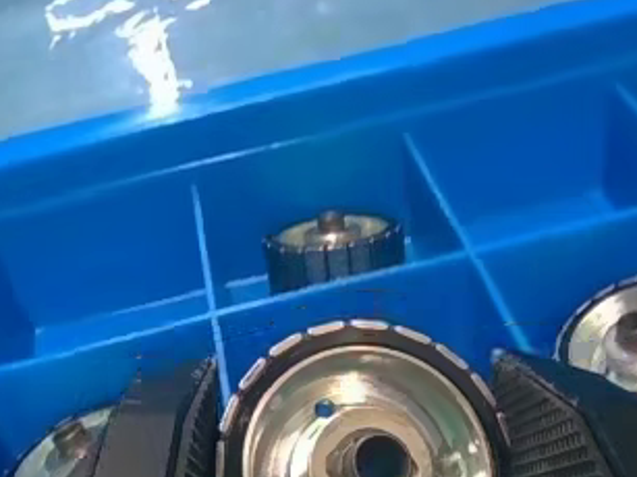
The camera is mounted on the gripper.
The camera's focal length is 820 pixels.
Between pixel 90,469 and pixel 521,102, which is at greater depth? pixel 521,102
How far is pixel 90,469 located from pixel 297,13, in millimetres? ~348 mm
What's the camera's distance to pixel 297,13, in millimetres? ~396 mm
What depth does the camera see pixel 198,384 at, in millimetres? ~89 mm
